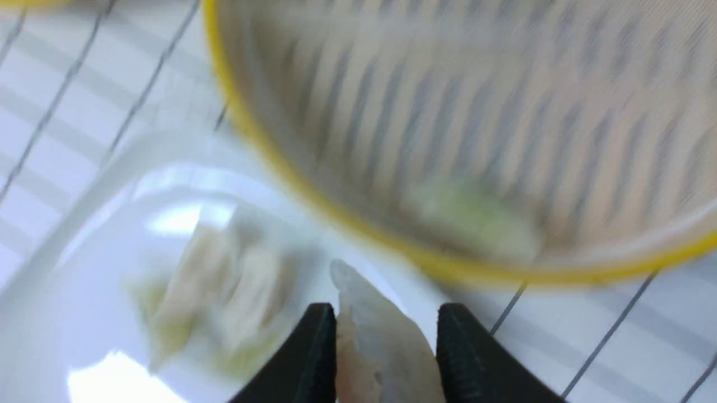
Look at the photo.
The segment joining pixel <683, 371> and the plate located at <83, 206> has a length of 32.2 cm.
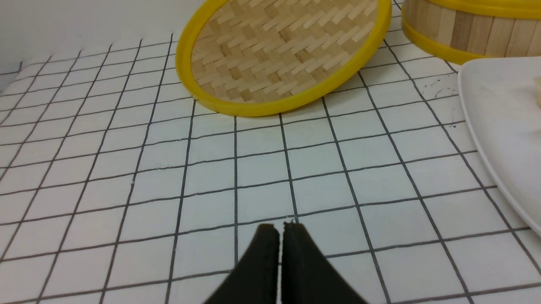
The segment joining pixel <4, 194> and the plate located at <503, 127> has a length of 44.1 cm.
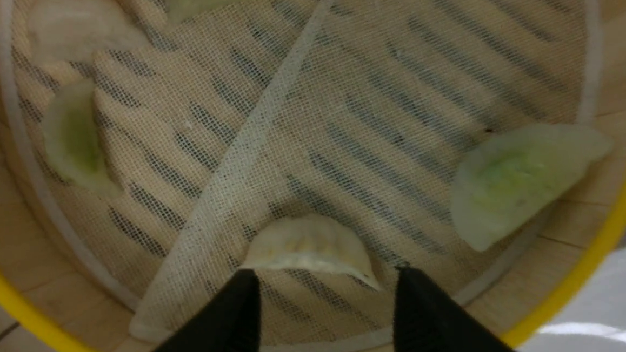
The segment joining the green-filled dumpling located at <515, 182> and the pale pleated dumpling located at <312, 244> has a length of 7.7 cm.
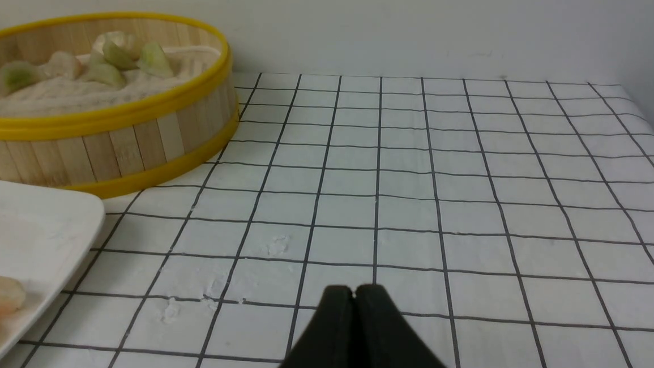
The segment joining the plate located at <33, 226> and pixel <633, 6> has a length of 58.4 cm.
